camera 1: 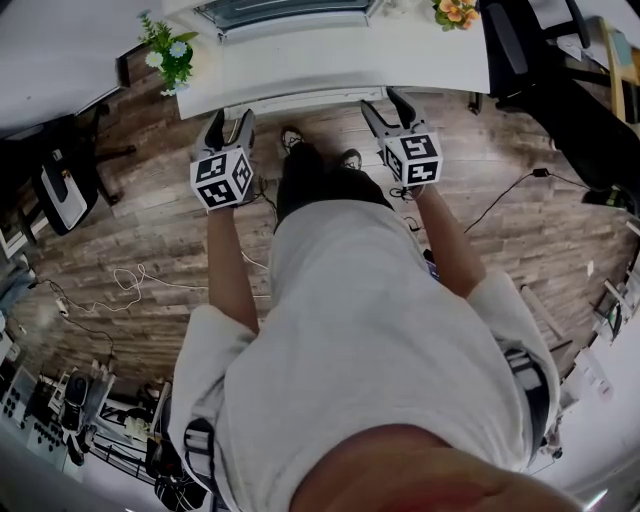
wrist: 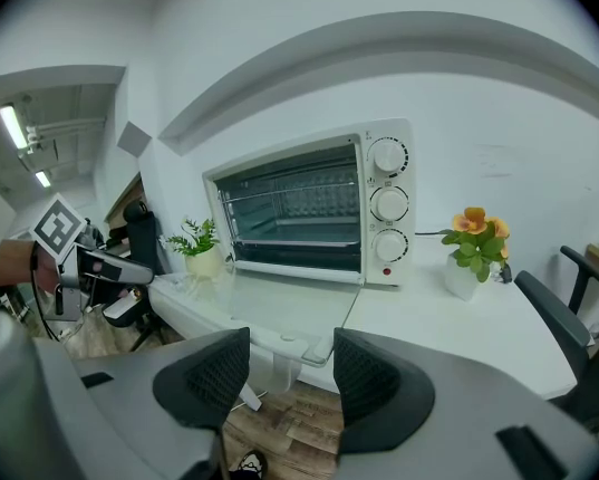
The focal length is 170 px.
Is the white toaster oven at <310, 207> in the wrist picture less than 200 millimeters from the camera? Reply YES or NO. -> NO
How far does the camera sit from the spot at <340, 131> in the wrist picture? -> about 212 millimeters
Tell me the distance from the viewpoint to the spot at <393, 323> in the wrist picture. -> about 211 millimeters
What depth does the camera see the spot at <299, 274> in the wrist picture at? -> about 339 millimeters
